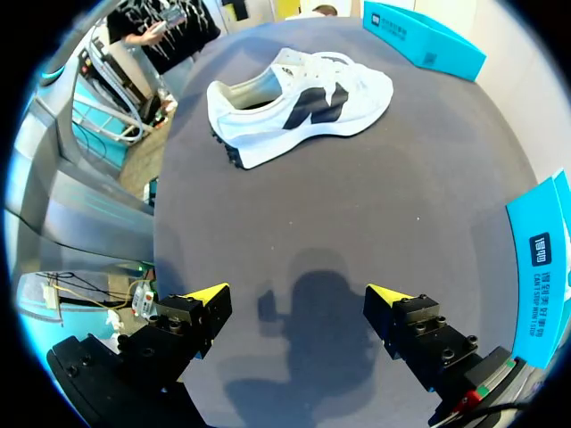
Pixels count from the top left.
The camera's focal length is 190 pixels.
> Compute the norm of the vector from the sneaker at pixel (294, 102) to the point at (284, 196). In cm, please.
roughly 12.0 cm
> I want to know how far the point at (410, 230) is from the camera. In cm, please.
roughly 20.9 cm
> Please compute the straight-line distance between the point at (254, 103) and the point at (186, 145). In cm, please.
roughly 16.8 cm
> Determine whether the point at (186, 145) or the sneaker at pixel (294, 102) is closer to the camera.
the sneaker at pixel (294, 102)
> I want to know how far the point at (421, 177) is from the camera. In cm, please.
roughly 22.5 cm
